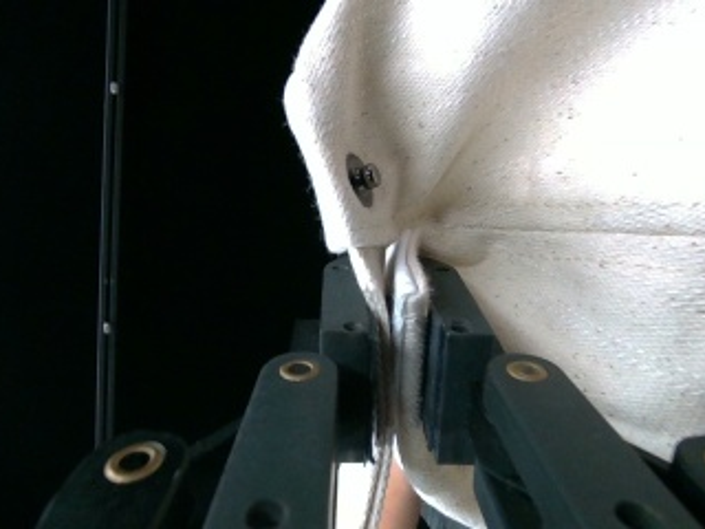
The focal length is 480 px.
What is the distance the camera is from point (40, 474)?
1048 mm

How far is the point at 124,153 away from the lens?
104.0 cm

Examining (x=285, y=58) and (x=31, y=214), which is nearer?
(x=31, y=214)

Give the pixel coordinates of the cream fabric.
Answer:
(651, 166)

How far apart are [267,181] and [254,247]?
16.6 cm

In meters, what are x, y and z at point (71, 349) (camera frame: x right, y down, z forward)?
(-0.625, 0.189, 1.047)

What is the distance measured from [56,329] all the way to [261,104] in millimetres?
694

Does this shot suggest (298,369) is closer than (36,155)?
Yes

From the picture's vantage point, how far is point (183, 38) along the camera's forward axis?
1.070 meters

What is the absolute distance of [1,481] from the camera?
1.023m

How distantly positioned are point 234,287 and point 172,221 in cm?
21.3

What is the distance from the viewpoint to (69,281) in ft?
3.385

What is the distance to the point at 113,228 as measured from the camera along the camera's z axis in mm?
1044

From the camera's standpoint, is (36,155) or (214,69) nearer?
(36,155)

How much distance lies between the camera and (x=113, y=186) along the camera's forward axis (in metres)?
1.035

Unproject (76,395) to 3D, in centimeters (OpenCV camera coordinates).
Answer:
(-62.2, 29.5, 105.8)

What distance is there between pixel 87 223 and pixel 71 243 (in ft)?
0.177

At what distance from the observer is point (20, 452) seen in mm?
1031

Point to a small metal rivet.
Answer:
[360,173]
